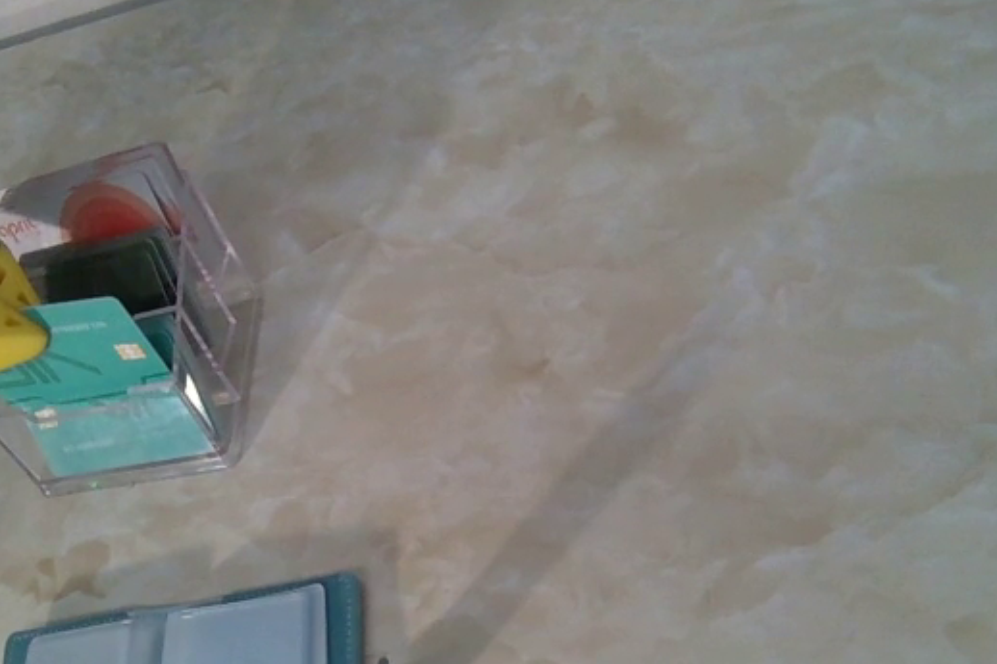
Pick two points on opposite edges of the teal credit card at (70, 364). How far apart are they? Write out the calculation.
Real span ~ 7.9 cm
Edge pixels: (29, 308), (142, 462)
Span in pixels = sqrt((142 - 29)**2 + (462 - 308)**2) = 191 px
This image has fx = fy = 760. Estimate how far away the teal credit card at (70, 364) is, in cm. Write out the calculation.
Depth = focal length * real span / span in pixels = 760 * 7.9 / 191 = 31.4 cm
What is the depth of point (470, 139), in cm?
37.5
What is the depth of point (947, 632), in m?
0.219
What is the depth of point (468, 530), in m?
0.281
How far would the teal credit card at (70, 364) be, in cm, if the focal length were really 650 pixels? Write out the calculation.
Depth = focal length * real span / span in pixels = 650 * 7.9 / 191 = 26.9 cm
